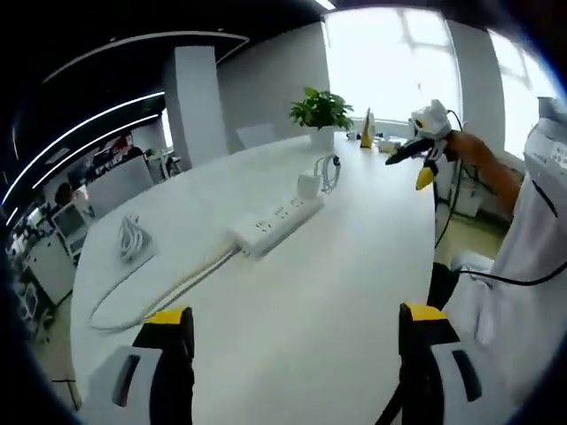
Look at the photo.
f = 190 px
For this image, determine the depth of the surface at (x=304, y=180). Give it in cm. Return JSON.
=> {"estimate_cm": 36.2}
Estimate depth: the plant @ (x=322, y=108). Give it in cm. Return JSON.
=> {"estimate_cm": 84.1}
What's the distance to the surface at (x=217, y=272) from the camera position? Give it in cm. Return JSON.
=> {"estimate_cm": 25.5}
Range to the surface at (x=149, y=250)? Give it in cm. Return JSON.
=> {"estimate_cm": 31.5}
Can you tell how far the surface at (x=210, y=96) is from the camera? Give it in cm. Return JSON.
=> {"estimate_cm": 214.2}
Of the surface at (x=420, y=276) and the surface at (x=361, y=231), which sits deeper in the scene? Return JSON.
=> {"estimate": "surface at (x=361, y=231)"}
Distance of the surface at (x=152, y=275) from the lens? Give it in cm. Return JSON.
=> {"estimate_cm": 25.0}
